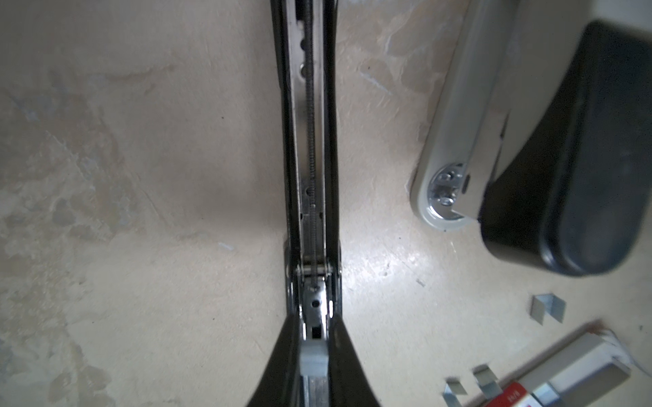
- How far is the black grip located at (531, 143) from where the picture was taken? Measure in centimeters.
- Approximately 6.7 centimeters.
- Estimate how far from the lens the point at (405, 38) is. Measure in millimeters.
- Approximately 109 millimeters.
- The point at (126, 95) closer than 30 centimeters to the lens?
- Yes.
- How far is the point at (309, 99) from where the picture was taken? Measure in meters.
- Approximately 0.096 meters.
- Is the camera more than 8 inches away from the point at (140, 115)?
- No.
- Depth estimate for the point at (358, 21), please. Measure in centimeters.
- Approximately 10.7 centimeters.
